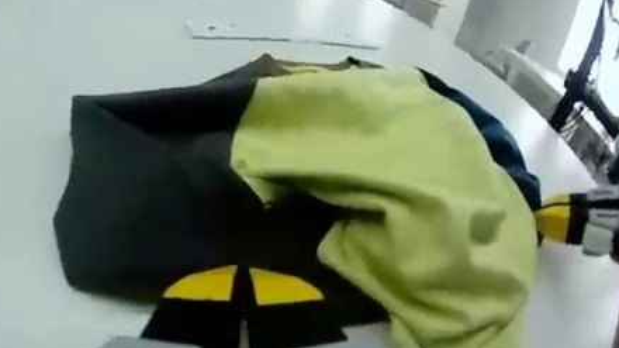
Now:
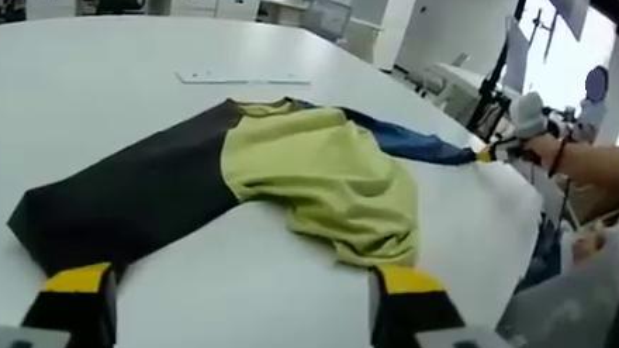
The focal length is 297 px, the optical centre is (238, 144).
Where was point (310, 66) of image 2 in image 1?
[372, 28]
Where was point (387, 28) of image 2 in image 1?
[448, 5]
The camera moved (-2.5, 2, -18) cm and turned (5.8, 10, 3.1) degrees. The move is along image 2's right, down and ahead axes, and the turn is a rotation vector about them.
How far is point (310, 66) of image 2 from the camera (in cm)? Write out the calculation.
Same point in image 1: (372, 28)
Lens distortion: too large to triangulate
Depth by eye ≈ 76.0 cm
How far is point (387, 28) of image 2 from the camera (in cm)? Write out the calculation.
Same point in image 1: (448, 5)
Lens distortion: too large to triangulate
Depth by eye ≈ 396.0 cm
